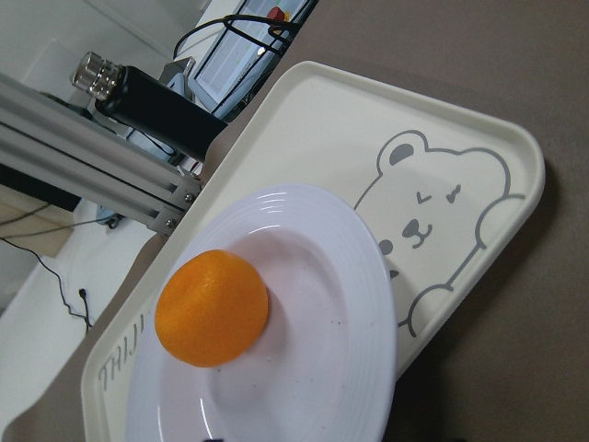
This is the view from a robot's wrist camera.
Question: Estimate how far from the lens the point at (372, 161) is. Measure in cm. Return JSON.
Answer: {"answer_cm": 28.7}

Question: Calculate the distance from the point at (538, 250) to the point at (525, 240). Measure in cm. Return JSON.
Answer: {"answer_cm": 0.8}

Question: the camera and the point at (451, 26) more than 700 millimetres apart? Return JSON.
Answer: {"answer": false}

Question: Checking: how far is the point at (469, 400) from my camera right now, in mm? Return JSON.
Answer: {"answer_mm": 190}

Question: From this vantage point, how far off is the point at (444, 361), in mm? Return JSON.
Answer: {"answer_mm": 205}

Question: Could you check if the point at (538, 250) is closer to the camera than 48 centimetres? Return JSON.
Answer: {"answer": true}

